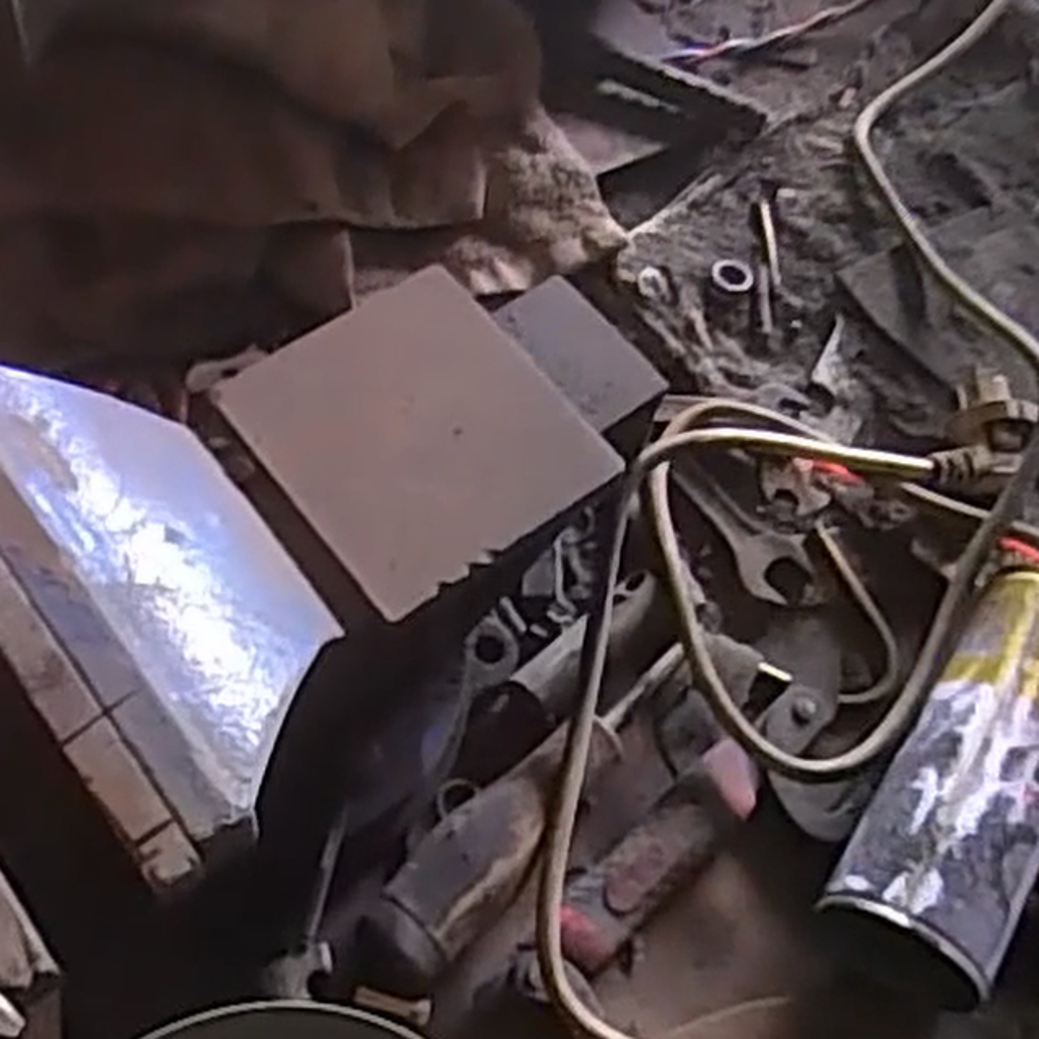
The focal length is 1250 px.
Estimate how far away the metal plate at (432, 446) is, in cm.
35.7
